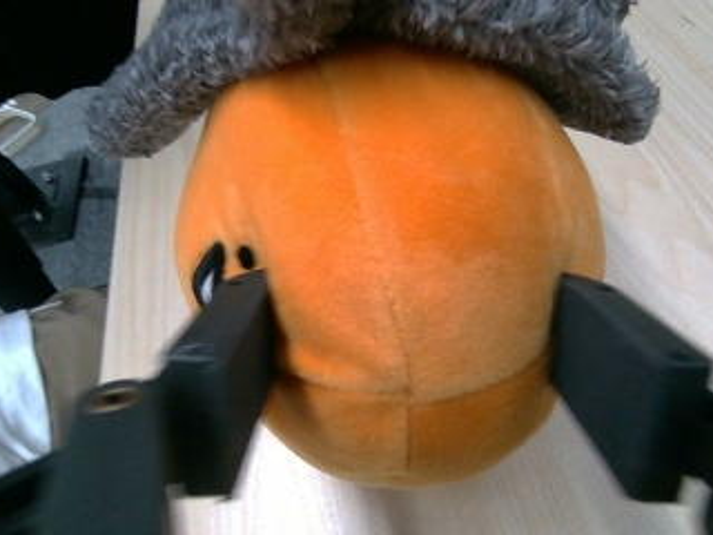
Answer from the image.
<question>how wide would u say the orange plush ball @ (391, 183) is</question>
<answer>0.076 metres</answer>
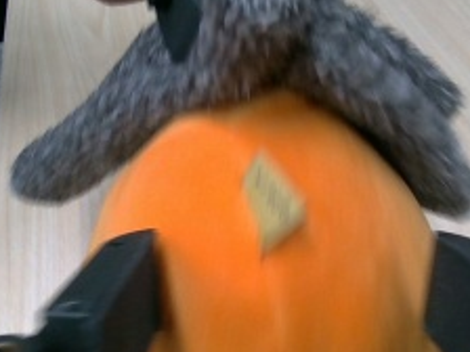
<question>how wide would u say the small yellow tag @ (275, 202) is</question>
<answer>0.011 metres</answer>
